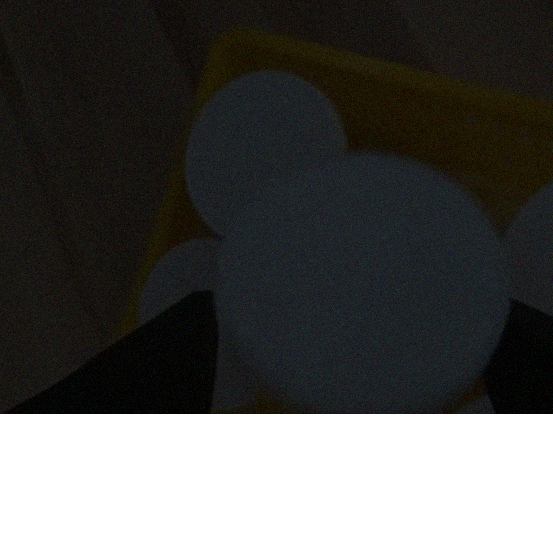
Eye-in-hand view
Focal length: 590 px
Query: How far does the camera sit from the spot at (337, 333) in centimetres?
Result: 8.6 centimeters
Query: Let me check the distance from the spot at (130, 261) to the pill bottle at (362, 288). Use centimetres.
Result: 18.9 centimeters
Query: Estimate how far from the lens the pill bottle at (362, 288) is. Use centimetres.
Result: 8.8 centimeters
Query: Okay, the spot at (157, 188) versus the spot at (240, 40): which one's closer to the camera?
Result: The spot at (240, 40)
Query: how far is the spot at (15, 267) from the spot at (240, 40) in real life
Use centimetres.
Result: 19.3 centimeters
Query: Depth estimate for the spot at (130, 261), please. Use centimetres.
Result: 26.0 centimeters
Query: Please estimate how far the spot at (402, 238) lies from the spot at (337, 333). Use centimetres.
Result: 1.8 centimeters
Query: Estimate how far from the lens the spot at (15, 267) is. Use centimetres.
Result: 29.8 centimeters
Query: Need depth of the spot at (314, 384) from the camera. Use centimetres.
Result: 8.4 centimeters
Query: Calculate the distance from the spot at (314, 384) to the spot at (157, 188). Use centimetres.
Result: 18.5 centimeters
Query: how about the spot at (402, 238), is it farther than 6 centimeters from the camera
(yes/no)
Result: Yes
